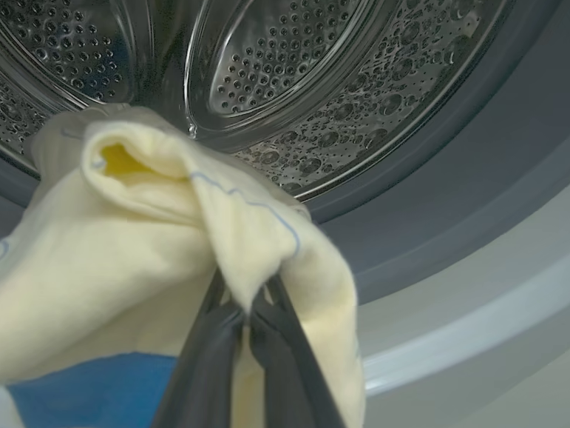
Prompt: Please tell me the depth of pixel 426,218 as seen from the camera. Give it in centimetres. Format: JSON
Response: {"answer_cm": 18.5}

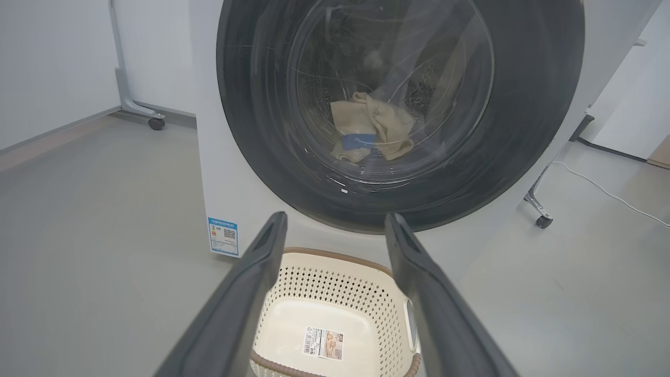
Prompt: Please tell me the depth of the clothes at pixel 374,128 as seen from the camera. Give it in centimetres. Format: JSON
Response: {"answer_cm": 50.0}

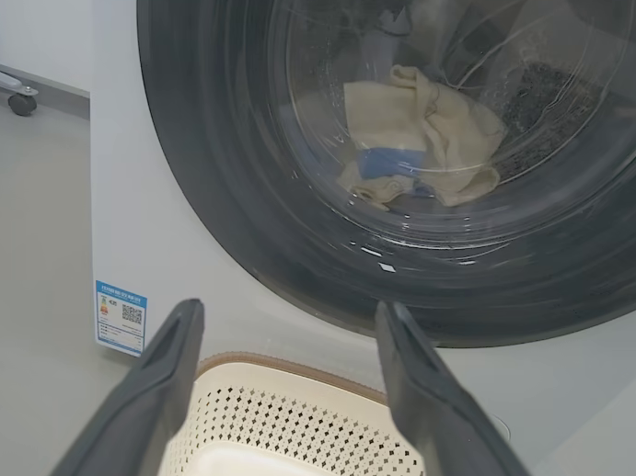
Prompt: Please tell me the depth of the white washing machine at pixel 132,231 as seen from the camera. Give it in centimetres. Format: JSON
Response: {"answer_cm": 47.2}

